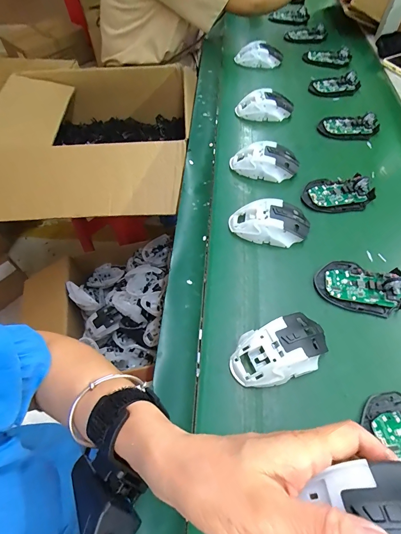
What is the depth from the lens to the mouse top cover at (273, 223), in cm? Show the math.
Edge pixels: (229, 217), (309, 230)
Physical span across the line of sight ~ 12.3 cm
Apparent span = sqrt((309 - 229)**2 + (230 - 217)**2) = 81 px
Focal length ~ 300 px
Depth = focal length * physical span / apparent span = 300 * 12.3 / 81 = 45.6 cm
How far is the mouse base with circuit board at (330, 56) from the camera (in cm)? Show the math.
Edge pixels: (303, 60), (352, 56)
Physical span across the line of sight ~ 12.5 cm
Apparent span = sqrt((352 - 303)**2 + (60 - 56)**2) = 49 px
Depth = focal length * physical span / apparent span = 300 * 12.5 / 49 = 76.5 cm
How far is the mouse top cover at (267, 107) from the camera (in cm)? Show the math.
Edge pixels: (235, 107), (293, 108)
Physical span across the line of sight ~ 12.1 cm
Apparent span = sqrt((293 - 235)**2 + (108 - 107)**2) = 58 px
Depth = focal length * physical span / apparent span = 300 * 12.1 / 58 = 62.6 cm
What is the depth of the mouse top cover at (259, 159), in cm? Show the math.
Edge pixels: (231, 157), (298, 168)
Physical span across the line of sight ~ 12.0 cm
Apparent span = sqrt((298 - 231)**2 + (168 - 157)**2) = 68 px
Depth = focal length * physical span / apparent span = 300 * 12.0 / 68 = 52.9 cm
